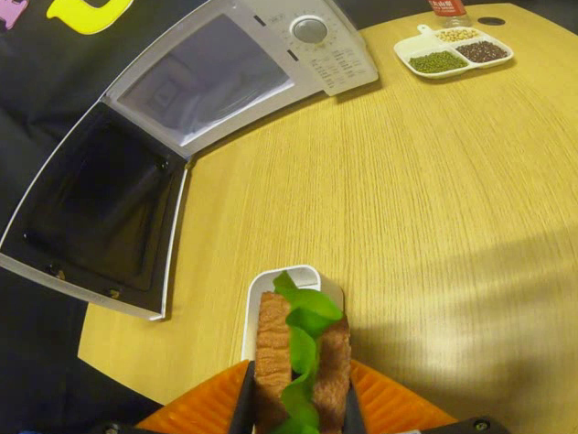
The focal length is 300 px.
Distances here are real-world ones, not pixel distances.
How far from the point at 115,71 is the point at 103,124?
46.7 cm

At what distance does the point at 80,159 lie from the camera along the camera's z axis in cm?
33.2

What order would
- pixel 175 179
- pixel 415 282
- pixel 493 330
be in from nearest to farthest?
1. pixel 493 330
2. pixel 415 282
3. pixel 175 179

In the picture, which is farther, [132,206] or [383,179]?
[132,206]

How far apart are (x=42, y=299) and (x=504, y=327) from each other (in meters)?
1.268

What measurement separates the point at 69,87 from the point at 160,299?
0.869 metres

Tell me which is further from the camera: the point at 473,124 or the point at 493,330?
the point at 473,124

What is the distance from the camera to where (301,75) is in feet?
1.205

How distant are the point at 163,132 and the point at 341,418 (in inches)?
21.75

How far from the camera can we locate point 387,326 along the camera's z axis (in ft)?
0.675

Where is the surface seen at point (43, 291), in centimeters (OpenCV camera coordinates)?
(-94.2, 29.5, 79.6)

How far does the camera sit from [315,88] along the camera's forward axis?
388mm

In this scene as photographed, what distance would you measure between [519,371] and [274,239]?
0.905 ft

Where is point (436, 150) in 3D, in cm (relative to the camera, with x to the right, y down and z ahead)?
(14.4, -7.7, 25.7)

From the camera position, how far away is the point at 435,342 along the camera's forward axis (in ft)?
0.580

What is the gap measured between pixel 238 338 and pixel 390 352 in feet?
0.534

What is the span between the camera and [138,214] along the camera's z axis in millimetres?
394

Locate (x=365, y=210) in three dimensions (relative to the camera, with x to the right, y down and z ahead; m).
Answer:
(0.073, -0.008, 0.273)

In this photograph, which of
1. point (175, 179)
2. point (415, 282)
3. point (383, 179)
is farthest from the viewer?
point (175, 179)

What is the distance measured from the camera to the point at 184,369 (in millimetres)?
302

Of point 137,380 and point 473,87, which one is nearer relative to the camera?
point 473,87

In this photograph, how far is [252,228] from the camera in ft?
1.152

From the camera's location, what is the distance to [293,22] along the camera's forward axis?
26.5 cm
